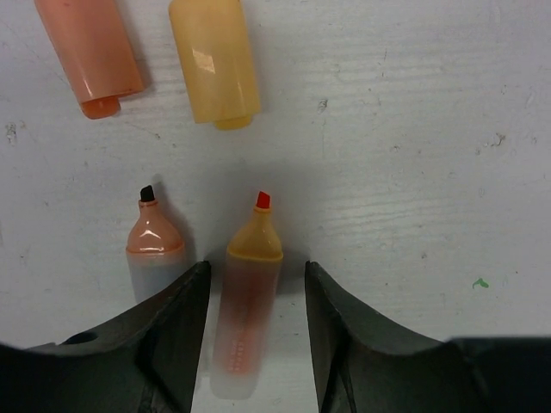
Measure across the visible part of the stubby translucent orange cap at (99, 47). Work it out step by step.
True span ≈ 2.3 cm
Edge pixels: (61, 62), (128, 36)
Span in pixels = sqrt((128 - 61)^2 + (62 - 36)^2) = 72 px
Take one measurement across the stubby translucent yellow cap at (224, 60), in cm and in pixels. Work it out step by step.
True span ≈ 2.3 cm
Edge pixels: (182, 69), (253, 54)
Span in pixels = sqrt((253 - 182)^2 + (69 - 54)^2) = 73 px
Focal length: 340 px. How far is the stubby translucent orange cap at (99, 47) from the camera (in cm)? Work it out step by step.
Distance = focal length * true span / span in pixels = 340 * 2.3 / 72 = 10.9 cm
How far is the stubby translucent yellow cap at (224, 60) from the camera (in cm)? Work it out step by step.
Distance = focal length * true span / span in pixels = 340 * 2.3 / 73 = 10.7 cm
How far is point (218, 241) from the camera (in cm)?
14.6
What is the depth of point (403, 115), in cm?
13.1
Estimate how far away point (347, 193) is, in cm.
14.1
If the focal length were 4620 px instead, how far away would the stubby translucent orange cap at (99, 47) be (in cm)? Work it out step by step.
Distance = focal length * true span / span in pixels = 4620 * 2.3 / 72 = 147.6 cm
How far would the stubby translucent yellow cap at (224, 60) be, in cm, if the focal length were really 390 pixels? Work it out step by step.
Distance = focal length * true span / span in pixels = 390 * 2.3 / 73 = 12.3 cm
